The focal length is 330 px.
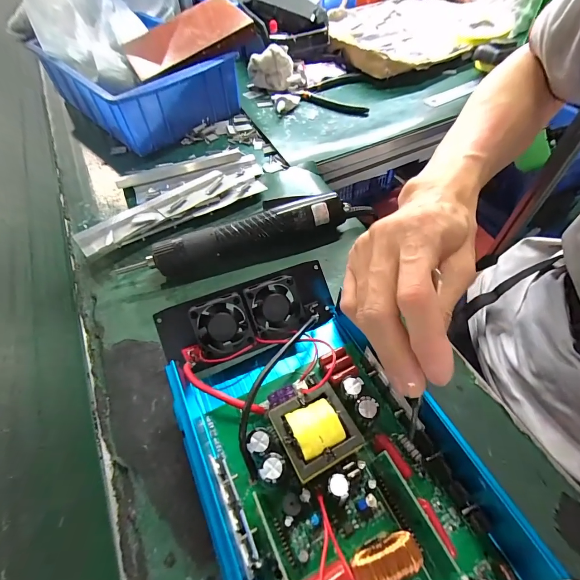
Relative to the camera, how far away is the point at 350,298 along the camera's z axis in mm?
213

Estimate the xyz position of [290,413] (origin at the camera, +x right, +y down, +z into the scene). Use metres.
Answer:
(0.000, 0.078, 0.208)

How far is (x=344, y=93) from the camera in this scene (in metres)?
0.547

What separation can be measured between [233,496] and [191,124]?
1.532ft

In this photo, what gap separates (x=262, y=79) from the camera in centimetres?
53.2

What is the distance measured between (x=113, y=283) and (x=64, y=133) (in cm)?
31.4

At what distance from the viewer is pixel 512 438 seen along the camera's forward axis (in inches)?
9.49

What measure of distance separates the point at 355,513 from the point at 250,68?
0.604 m

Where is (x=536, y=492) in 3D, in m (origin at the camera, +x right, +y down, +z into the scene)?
(0.164, 0.135, 0.220)

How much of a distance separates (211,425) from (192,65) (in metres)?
0.433

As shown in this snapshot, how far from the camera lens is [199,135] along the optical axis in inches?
18.71

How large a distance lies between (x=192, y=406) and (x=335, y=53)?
61.6cm

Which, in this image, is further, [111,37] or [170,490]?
[111,37]

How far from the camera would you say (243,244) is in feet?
1.072

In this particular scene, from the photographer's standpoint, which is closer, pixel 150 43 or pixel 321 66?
pixel 150 43

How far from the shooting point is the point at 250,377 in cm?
25.8

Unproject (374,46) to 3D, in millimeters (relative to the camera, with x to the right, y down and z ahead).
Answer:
(155, -445, 604)

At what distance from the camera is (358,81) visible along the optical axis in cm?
56.1

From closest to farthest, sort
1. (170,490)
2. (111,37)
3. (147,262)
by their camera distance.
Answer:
(170,490) < (147,262) < (111,37)

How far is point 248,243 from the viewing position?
1.073ft

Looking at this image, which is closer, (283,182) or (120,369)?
(120,369)

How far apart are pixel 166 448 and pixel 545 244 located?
0.502 metres

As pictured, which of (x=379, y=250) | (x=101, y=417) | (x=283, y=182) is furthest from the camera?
(x=283, y=182)
